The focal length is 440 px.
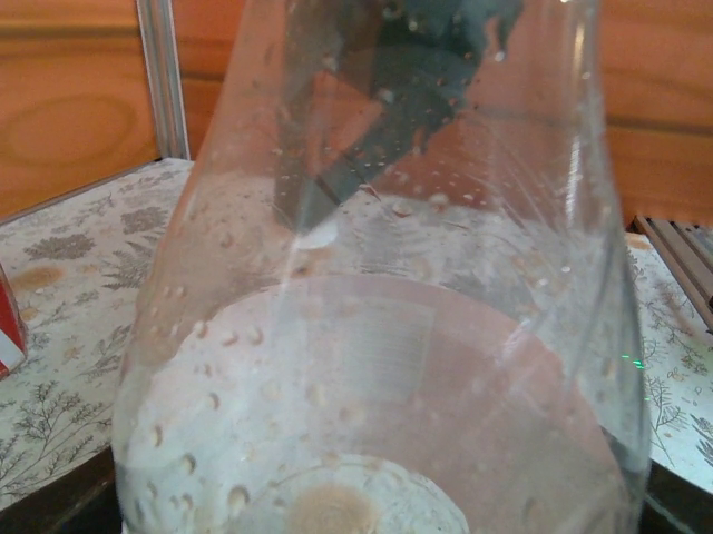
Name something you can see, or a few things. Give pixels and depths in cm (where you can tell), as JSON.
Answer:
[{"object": "red-label bottle", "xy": [8, 333], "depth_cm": 27.5}, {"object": "clear bottle", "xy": [379, 333]}]

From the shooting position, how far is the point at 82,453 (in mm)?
238

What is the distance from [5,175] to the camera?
0.51 metres

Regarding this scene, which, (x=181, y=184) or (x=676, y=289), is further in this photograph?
(x=181, y=184)

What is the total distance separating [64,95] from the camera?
55.8 centimetres

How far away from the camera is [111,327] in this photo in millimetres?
331

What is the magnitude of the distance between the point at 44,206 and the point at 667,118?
77.3cm

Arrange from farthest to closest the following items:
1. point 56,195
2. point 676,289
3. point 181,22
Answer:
point 181,22 > point 56,195 > point 676,289

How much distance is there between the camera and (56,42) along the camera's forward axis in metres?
0.53

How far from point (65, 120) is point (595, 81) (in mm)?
684

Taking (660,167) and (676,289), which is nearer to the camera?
(676,289)

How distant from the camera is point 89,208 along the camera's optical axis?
1.695 feet

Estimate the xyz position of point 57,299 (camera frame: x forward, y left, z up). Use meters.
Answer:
(0.357, 0.249, -0.028)

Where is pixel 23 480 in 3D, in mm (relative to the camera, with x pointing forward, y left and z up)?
(224, 173, -111)

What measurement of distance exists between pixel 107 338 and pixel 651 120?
0.64 m

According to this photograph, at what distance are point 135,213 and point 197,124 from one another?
0.900ft

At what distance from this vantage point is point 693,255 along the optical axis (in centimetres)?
50.3

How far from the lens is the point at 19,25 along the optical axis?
492 mm
